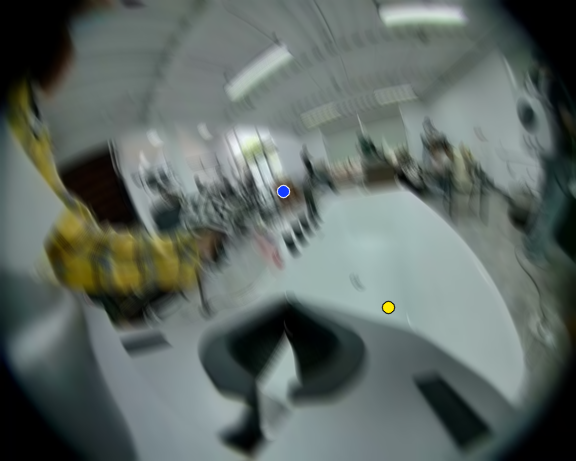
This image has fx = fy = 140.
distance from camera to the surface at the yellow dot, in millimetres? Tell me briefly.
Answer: 602 mm, roughly.
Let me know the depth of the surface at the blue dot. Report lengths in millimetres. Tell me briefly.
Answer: Maybe 4219 mm.
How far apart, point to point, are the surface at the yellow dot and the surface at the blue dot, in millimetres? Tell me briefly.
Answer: They're about 4061 mm apart.
